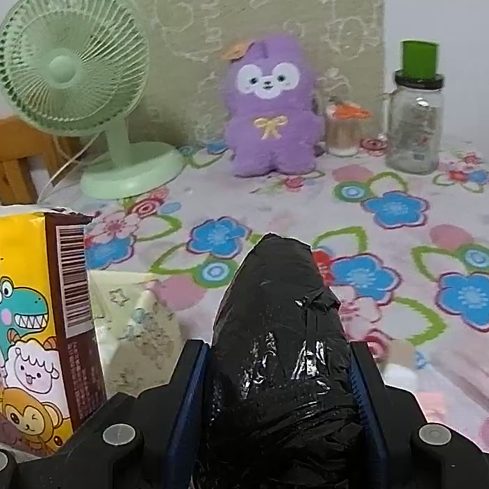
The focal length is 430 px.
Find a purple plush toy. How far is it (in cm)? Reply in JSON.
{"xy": [272, 131], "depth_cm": 57.7}
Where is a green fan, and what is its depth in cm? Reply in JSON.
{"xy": [71, 43], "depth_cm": 42.7}
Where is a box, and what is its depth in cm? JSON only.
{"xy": [33, 376], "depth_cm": 10.4}
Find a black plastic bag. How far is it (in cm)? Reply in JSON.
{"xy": [280, 451], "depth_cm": 9.0}
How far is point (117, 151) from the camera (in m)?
0.62
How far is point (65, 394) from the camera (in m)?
0.10
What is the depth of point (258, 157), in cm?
59.3
